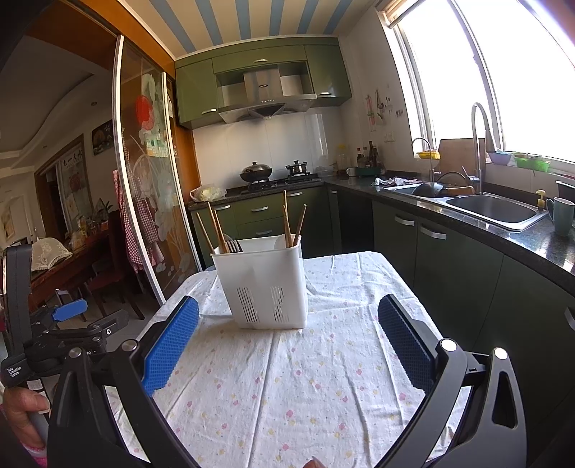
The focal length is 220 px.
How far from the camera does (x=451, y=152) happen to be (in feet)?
3.17

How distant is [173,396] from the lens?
241 mm

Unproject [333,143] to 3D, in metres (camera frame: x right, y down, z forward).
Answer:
(0.561, -1.108, 2.415)

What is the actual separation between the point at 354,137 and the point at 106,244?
283.5 cm

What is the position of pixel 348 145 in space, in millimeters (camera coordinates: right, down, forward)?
(727, -1067, 2348)

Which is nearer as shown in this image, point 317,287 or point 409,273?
point 317,287

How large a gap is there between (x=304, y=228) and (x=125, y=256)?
64.86 inches

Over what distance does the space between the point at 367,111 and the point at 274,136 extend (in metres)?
1.07

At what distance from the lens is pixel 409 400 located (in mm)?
190

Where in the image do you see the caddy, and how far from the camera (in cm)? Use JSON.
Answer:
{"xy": [264, 284], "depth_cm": 34.8}

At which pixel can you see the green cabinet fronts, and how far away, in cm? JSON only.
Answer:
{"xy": [449, 259], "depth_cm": 56.9}

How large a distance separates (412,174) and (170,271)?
192.5cm

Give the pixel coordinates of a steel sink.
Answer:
(492,209)

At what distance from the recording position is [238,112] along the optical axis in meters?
1.91

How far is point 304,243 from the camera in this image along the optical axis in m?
2.15

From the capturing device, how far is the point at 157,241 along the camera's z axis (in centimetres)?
132.2

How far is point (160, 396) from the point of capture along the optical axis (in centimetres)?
23.8

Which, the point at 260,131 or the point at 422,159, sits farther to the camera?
the point at 260,131

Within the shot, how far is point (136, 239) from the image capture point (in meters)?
1.05

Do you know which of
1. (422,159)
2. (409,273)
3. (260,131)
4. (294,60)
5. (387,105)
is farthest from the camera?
(260,131)

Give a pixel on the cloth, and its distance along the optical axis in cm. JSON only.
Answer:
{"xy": [323, 378], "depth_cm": 26.3}
